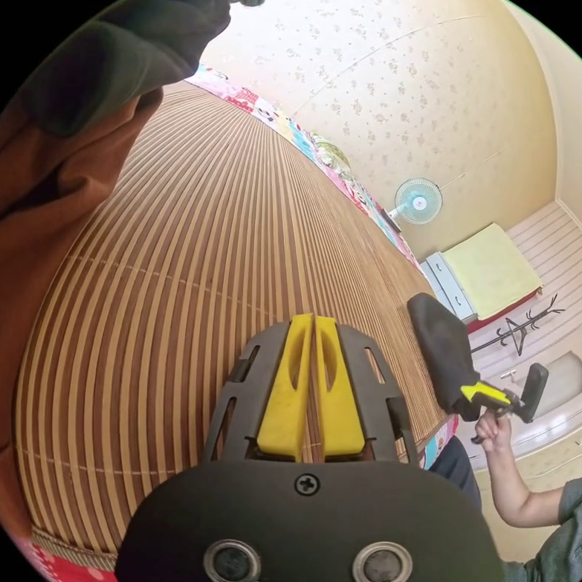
What is the depth value of the point at [421, 214], in m?
Answer:
1.89 metres
Quick one: depth of the point at [283, 151], in m?
Answer:
0.71 metres
Depth ordering question: the point at [437, 255] in front of the point at [374, 167] relative to the camera? Yes or no?
Answer:
no
Determine whether the point at [467, 209] is positioned farther from the camera than the point at [416, 167]. Yes or no?
Answer:
yes
Please estimate how far the point at [416, 167] lies from the point at [374, 167]. Measure in m.
Answer:
0.52 metres
I'd like to know the distance between the point at [283, 151] and the point at [467, 209]. Measure in m.
Answer:
3.07 metres
camera to the point at [491, 218] distance pls
Measure in m.
Answer:
2.32 metres
